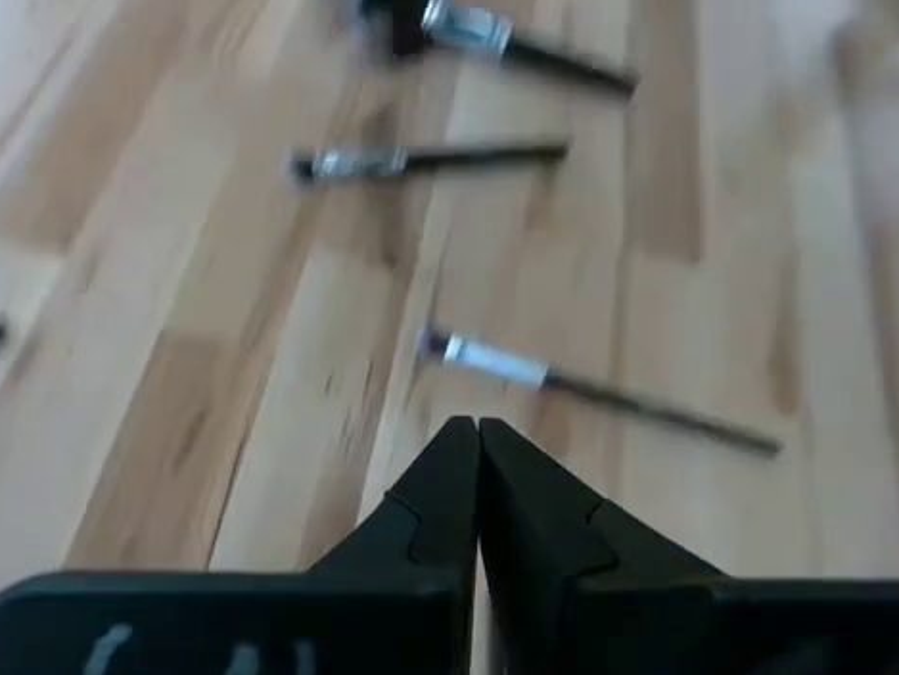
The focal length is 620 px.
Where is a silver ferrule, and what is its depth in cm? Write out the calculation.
Pixel: (472, 355)
Edge pixels: (448, 348), (545, 376)
Size in the image = sqrt((545 - 448)**2 + (376 - 348)**2) = 101 px
Physical size ~ 4.1 cm
Depth = focal length * physical size / size in the image = 620 * 4.1 / 101 = 25.2 cm
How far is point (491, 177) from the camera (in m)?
0.290
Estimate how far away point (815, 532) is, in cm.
24.3
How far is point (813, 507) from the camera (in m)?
0.248
